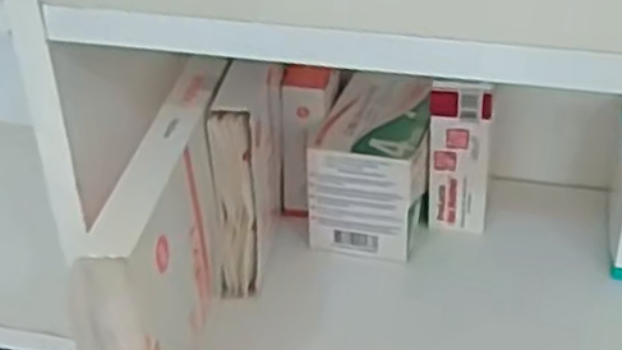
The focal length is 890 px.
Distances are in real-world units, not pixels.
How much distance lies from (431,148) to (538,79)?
10.9cm

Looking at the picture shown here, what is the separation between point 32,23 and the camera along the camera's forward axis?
446 mm

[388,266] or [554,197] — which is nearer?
[388,266]

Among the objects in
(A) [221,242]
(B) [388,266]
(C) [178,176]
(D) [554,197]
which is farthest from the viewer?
(D) [554,197]

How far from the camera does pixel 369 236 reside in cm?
60.8

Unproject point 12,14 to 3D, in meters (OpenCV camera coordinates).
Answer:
(-0.144, -0.077, 0.443)

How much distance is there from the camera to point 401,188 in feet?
1.903

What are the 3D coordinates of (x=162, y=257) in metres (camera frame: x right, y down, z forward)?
(-0.074, 0.041, 0.447)

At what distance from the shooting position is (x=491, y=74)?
0.532m

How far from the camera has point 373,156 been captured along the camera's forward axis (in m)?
0.579

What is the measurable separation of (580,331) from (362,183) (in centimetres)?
19.9

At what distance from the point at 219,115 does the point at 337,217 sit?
0.398 ft

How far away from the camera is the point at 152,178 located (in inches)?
18.07

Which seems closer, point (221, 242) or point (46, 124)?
point (46, 124)

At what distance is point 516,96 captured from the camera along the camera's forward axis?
27.32 inches

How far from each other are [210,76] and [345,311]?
0.647 feet

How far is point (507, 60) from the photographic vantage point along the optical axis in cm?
52.6

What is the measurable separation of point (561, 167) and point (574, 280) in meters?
0.105

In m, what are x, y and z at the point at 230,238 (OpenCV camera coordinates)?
(-0.050, 0.040, 0.560)

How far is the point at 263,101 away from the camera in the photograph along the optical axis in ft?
1.854

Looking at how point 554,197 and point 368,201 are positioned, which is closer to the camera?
point 368,201

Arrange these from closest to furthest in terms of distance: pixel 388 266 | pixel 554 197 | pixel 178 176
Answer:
pixel 178 176 → pixel 388 266 → pixel 554 197

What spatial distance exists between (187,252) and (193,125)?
0.071m
